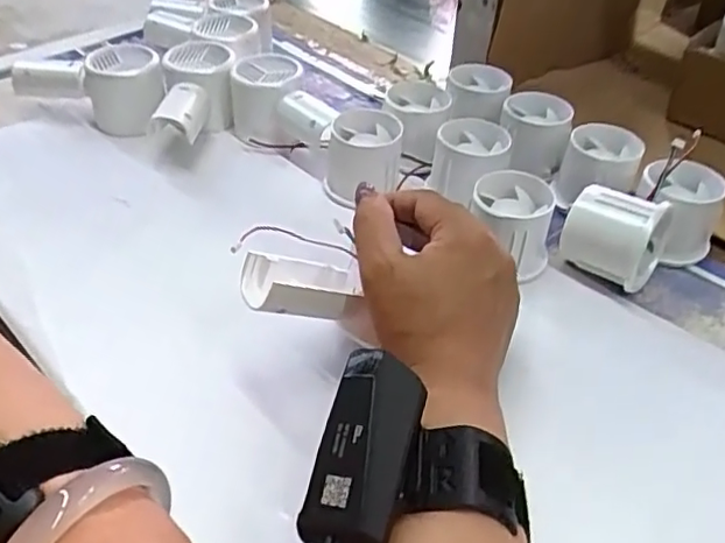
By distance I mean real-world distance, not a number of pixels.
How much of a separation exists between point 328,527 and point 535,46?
0.53 m

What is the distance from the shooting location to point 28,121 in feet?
1.77

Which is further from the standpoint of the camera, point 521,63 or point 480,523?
point 521,63

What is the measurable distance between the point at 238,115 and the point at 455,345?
1.034 ft

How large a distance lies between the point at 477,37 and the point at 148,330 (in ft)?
1.26

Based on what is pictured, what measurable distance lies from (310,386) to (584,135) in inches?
10.82

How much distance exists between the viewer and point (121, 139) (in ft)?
1.74

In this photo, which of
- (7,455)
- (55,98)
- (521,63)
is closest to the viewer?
(7,455)

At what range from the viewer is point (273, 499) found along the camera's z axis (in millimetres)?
330

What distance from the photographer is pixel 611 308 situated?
41.8 centimetres

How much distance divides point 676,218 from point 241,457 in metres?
0.30

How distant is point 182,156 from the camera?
0.52m

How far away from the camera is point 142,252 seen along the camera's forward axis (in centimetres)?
42.8

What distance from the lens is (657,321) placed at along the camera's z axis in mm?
409

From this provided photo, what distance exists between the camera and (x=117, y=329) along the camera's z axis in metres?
0.39

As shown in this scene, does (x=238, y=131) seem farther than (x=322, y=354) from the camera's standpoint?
Yes

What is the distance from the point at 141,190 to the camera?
0.47 m

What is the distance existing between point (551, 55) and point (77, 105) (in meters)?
0.43

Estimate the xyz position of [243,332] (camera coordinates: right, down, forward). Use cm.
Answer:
(-6.9, 3.5, 38.9)

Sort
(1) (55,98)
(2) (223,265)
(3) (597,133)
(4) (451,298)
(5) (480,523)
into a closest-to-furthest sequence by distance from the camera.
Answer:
(5) (480,523), (4) (451,298), (2) (223,265), (3) (597,133), (1) (55,98)

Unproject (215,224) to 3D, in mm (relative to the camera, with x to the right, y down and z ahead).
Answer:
(-98, -31, 449)

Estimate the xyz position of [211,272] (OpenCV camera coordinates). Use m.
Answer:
(-0.093, 0.000, 0.414)

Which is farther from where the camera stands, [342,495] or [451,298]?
[451,298]
